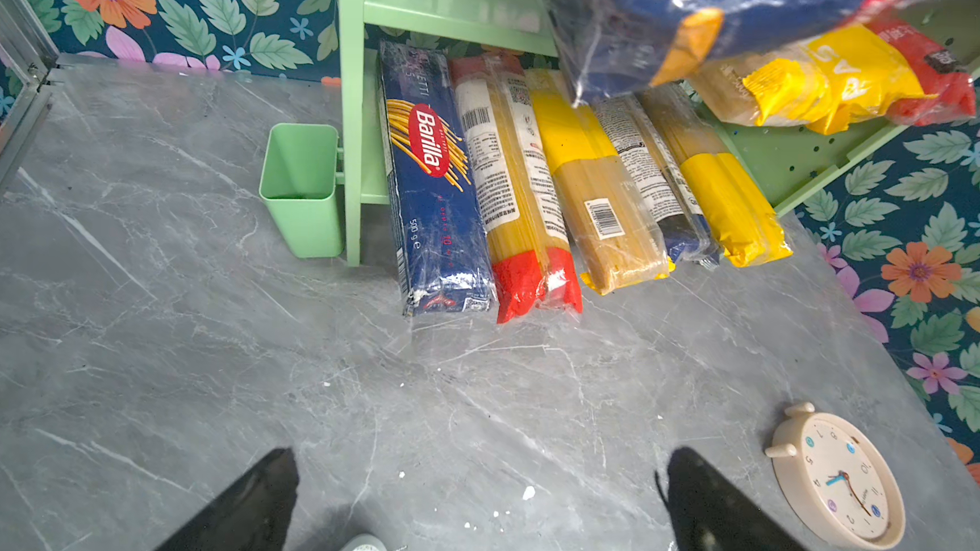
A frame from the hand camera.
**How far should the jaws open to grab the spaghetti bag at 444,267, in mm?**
Approximately 64 mm.

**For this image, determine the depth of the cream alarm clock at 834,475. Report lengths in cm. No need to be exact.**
Approximately 42 cm.

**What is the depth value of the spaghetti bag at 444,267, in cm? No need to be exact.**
Approximately 26 cm.

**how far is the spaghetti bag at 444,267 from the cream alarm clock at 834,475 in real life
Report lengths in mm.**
Approximately 493 mm.

